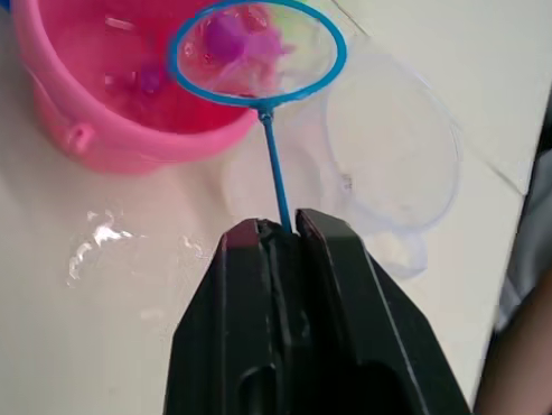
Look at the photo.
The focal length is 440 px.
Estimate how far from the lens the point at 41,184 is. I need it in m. Its depth is about 0.251 meters.
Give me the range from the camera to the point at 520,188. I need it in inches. I'd estimate 20.0 inches.
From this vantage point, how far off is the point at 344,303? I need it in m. About 0.062 meters.
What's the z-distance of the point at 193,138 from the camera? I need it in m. Approximately 0.203 meters.
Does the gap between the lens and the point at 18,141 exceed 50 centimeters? No.
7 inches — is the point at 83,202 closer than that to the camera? No.
